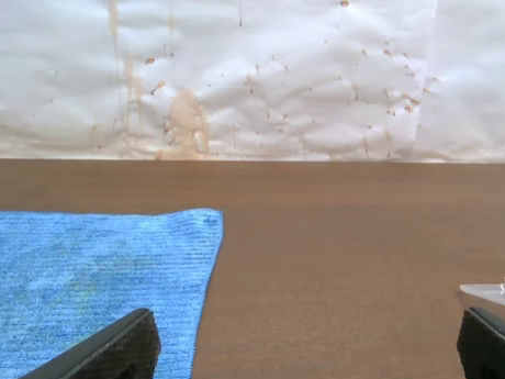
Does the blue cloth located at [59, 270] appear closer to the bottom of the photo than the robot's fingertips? nope
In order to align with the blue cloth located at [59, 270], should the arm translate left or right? left
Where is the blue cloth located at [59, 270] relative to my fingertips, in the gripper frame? left 25.3 centimeters, down 14.8 centimeters, forward 19.6 centimeters
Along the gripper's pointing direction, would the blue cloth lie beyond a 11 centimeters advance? yep
